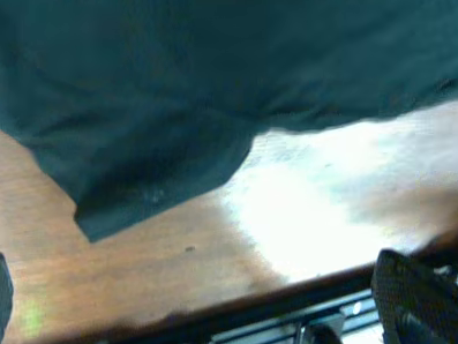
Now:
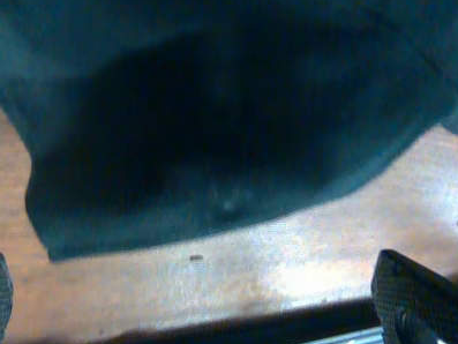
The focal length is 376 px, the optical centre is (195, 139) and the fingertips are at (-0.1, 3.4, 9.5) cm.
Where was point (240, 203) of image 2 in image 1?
[159, 197]
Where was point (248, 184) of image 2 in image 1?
[159, 186]
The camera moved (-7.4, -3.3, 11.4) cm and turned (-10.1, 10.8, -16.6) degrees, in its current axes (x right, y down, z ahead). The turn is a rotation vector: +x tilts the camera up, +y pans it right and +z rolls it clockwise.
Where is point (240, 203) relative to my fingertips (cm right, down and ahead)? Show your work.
In image 1: (159, 197)
Lens distortion: small
With the camera's turn undone = (159, 197) rotated by (10.1, -10.8, 16.6) degrees = (81, 108)
Parallax in x = 81 - 240 = -159 px
Pixels from centre = 81 - 195 = -114 px
Depth = (focal length * move right - pixels from centre * move ahead) / parallax = (376 * (-7.4) - (-114) * 11.4) / (-159) = (-2782.4 - (-1299.6)) / (-159) = -1482.8 / (-159) = 9.3 cm
Right of the camera = (x - centre x) * depth / focal length = (240 - 195) * 9.3 / 376 = 1.1 cm
Down from the camera = (y - centre y) * depth / focal length = (203 - 139) * 9.3 / 376 = 1.6 cm
From the fingertips = (right, down, depth) - fingertips = (1.1, 1.6, 9.3) - (-0.1, 3.4, 9.5) = (1.2, -1.8, -0.2) cm
Between the fingers? maybe
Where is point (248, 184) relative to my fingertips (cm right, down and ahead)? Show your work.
In image 1: (159, 186)
Lens distortion: small
With the camera's turn undone = (159, 186) rotated by (10.1, -10.8, 16.6) degrees = (84, 98)
Parallax in x = 84 - 248 = -164 px
Pixels from centre = 84 - 195 = -111 px
Depth = (focal length * move right - pixels from centre * move ahead) / parallax = (376 * (-7.4) - (-111) * 11.4) / (-164) = (-2782.4 - (-1265.4)) / (-164) = -1517 / (-164) = 9.2 cm
Right of the camera = (x - centre x) * depth / focal length = (248 - 195) * 9.2 / 376 = 1.3 cm
Down from the camera = (y - centre y) * depth / focal length = (184 - 139) * 9.2 / 376 = 1.1 cm
From the fingertips = (right, down, depth) - fingertips = (1.3, 1.1, 9.2) - (-0.1, 3.4, 9.5) = (1.4, -2.3, -0.3) cm
Between the fingers? no
